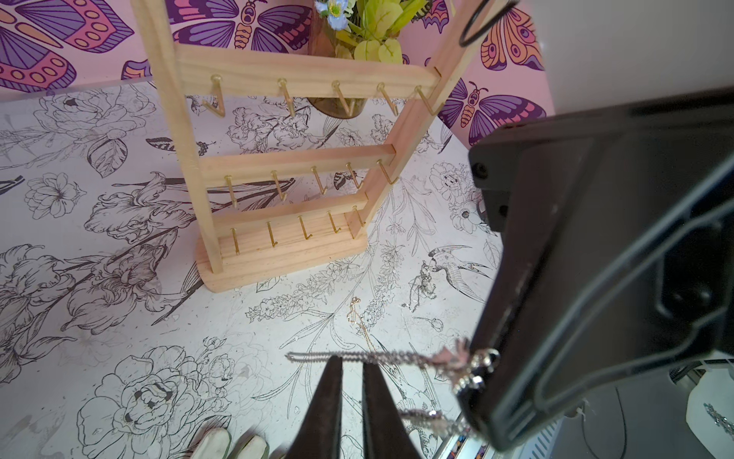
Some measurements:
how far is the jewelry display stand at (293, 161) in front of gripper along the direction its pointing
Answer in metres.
Approx. 0.185 m
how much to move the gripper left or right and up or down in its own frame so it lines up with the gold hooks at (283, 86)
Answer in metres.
Left: 0.048 m, up: 0.088 m
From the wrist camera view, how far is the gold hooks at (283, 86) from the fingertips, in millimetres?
Approx. 166 mm
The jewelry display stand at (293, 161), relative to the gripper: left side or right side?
Left
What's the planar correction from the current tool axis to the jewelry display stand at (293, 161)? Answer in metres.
Left: 0.059 m, up: 0.027 m
